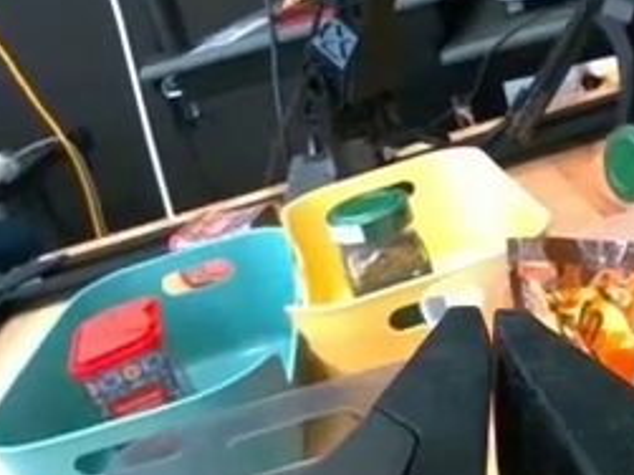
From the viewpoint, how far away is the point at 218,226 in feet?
2.36

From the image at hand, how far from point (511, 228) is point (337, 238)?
13.1cm

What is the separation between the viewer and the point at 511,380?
84 mm

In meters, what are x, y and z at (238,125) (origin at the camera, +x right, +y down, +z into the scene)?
(-0.116, -0.172, 1.255)

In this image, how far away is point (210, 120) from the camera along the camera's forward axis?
1.27m

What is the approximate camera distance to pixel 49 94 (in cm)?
295.1

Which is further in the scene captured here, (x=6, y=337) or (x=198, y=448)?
(x=6, y=337)

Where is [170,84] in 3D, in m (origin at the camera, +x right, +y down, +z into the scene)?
(-0.216, -0.229, 1.240)

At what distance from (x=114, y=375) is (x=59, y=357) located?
74mm

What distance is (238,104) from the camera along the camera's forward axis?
1236 mm

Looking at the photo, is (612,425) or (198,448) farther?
(198,448)

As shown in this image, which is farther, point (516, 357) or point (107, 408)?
point (107, 408)

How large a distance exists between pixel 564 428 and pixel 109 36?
9.643 ft

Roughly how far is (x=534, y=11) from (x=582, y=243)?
2.649ft

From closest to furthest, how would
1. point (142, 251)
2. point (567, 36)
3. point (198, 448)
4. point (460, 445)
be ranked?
1. point (460, 445)
2. point (198, 448)
3. point (567, 36)
4. point (142, 251)

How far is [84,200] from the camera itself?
2.73 metres

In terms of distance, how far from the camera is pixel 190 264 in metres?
0.55

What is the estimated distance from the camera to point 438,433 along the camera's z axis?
6.9cm

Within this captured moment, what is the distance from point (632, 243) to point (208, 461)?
211mm

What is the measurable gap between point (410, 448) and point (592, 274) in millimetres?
327

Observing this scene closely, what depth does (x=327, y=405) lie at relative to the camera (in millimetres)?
328

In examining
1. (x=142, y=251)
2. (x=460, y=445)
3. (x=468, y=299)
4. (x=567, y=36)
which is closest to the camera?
(x=460, y=445)

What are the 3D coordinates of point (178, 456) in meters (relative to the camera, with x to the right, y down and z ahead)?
(-0.055, 0.087, 0.337)
